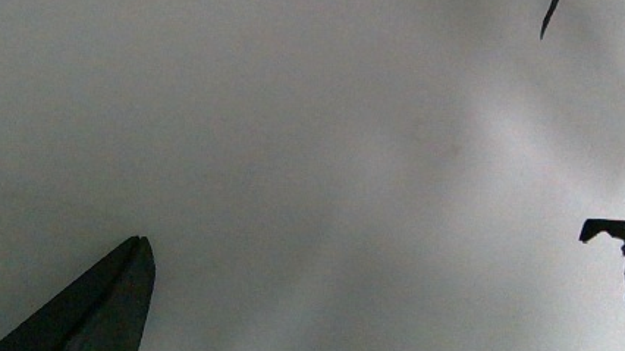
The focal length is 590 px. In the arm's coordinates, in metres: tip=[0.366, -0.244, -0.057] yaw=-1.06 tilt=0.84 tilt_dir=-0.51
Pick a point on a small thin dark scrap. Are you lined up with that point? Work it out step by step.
Small thin dark scrap: at (553, 5)
Spot straight below the gripper: (275, 208)
Offset right in the picture ≈ 0.103 m
Offset up in the picture ≈ 0.048 m
Picture right, in the arm's axes = (cos(yaw), sin(yaw)) = (cos(-1.06), sin(-1.06)) = (0.489, -0.872)
Picture up, in the arm's axes = (-sin(yaw), cos(yaw)) = (0.872, 0.489)
Move = offset right × picture right + offset up × picture up = 0.103 × (0.489, -0.872) + 0.048 × (0.872, 0.489) = (0.092, -0.066) m
New position = tip + move = (0.366, -0.244) + (0.092, -0.066) = (0.458, -0.310) m
Distance to move = √(0.092² + (-0.066)²) = 0.113 m
Lined up (within 0.02 m)? 0.113 ≥ 0.02, so no
